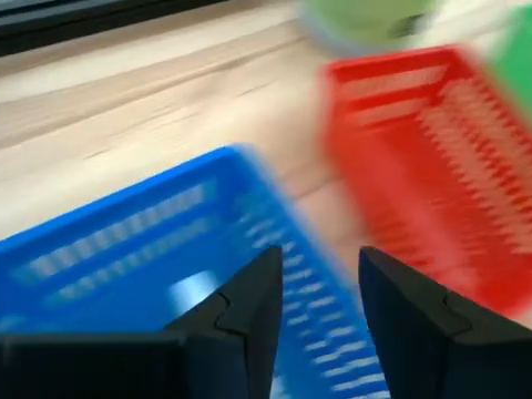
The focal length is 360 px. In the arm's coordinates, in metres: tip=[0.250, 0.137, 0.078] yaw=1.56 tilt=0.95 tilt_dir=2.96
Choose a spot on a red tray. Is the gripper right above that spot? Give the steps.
Red tray: at (478, 211)
Going straight down, the gripper lands at: (286, 312)
Gap right in the picture ≈ 0.129 m
Gap up in the picture ≈ 0.077 m
Picture right, in the arm's axes = (cos(yaw), sin(yaw)) = (cos(1.56), sin(1.56)) = (0.011, 1.000)
Picture up, in the arm's axes = (-sin(yaw), cos(yaw)) = (-1.000, 0.011)
Move = gap right × picture right + gap up × picture up = 0.129 × (0.011, 1.000) + 0.077 × (-1.000, 0.011) = (-0.076, 0.130) m
Target = tip + move = (0.250, 0.137) + (-0.076, 0.130) = (0.174, 0.267) m
Length of the move = √((-0.076)² + 0.130²) = 0.151 m
Lined up (within 0.02 m)? 0.151 ≥ 0.02, so no
